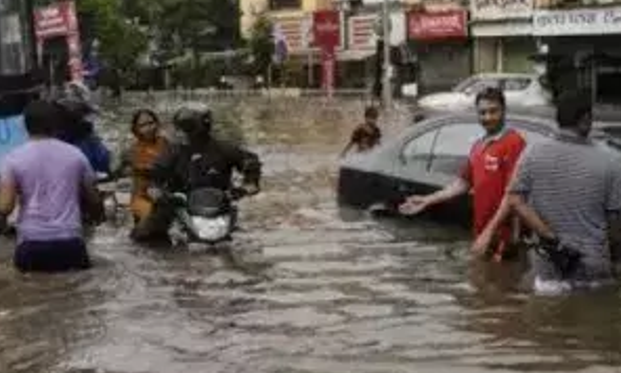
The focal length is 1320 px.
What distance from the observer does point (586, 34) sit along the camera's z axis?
126 feet

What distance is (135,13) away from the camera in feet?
190

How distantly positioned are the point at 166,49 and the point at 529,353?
52610mm

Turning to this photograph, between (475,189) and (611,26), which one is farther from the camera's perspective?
(611,26)

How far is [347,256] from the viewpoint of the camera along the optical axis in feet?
31.2

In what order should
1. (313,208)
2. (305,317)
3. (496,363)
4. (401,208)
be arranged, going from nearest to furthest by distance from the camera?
1. (496,363)
2. (305,317)
3. (401,208)
4. (313,208)

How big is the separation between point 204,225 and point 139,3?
46895mm

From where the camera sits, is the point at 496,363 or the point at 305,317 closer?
the point at 496,363

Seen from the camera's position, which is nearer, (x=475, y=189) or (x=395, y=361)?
(x=395, y=361)

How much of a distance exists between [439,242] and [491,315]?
2387 mm

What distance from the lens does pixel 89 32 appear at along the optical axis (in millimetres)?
12369

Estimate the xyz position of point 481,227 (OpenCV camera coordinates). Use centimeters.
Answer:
(112, 27, 864)

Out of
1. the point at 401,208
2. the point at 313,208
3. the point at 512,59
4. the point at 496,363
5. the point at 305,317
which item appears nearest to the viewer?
the point at 496,363

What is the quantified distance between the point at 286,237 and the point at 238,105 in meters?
30.9

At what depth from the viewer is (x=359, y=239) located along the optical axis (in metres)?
10.2

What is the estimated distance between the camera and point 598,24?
1472 inches

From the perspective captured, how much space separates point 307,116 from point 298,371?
90.1ft

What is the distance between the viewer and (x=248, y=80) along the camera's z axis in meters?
52.8

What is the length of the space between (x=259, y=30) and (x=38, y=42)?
43.9 m

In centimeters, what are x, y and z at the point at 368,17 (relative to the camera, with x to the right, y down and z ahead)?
(214, -626, 4884)

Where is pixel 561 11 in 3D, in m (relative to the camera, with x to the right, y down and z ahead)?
(7.44, -5.20, 38.90)

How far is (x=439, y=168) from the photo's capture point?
1014 cm

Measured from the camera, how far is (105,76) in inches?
545
